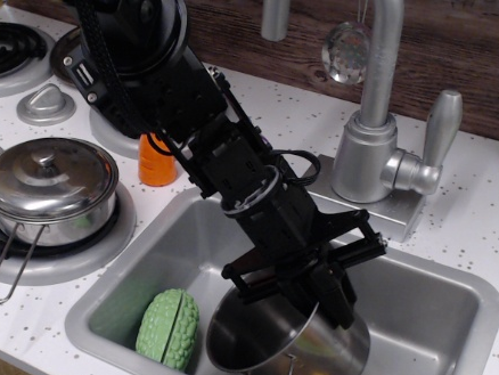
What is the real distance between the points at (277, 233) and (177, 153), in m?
0.076
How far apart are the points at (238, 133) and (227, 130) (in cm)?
1.6
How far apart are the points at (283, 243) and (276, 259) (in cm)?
1.3
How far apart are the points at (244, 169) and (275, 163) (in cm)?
3.3
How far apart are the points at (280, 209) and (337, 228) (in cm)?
3.6
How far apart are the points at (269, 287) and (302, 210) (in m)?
0.055
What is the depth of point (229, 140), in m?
0.374
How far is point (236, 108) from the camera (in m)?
0.368
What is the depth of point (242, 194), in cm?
38.8
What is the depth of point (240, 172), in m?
0.382
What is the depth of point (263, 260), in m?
0.423
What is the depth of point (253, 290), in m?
0.443
